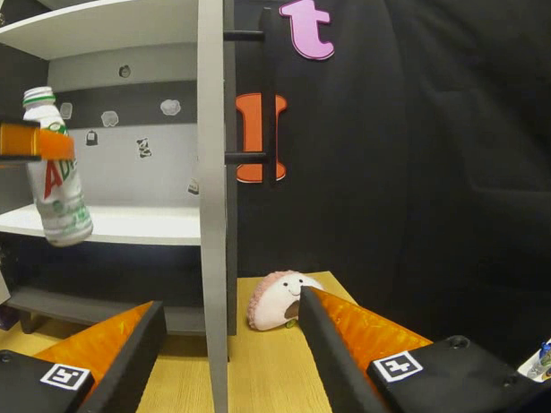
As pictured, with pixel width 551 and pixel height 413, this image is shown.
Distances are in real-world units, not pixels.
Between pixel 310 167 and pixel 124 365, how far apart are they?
848 mm

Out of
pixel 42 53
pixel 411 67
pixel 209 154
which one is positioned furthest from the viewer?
pixel 411 67

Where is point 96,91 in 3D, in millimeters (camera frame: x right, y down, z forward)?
(-431, -316, 544)

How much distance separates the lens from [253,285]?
904 millimetres

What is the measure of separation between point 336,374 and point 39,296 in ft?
2.089

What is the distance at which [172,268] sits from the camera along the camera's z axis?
706 mm

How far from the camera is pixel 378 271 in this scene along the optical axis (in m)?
1.049

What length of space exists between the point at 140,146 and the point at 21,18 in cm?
48.0

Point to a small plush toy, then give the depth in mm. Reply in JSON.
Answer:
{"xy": [277, 297], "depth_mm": 654}

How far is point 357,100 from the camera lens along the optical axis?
859 mm

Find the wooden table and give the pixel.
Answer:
(266, 403)

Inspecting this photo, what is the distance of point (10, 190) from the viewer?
412mm

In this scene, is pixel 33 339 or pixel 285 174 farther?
pixel 285 174

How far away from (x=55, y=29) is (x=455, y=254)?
1273 millimetres

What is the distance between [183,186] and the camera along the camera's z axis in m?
0.666

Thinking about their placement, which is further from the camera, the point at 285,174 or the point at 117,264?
the point at 285,174

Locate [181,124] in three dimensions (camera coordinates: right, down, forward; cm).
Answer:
(-21.9, -21.9, 62.3)

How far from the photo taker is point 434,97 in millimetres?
808

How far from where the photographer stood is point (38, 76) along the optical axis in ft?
1.468
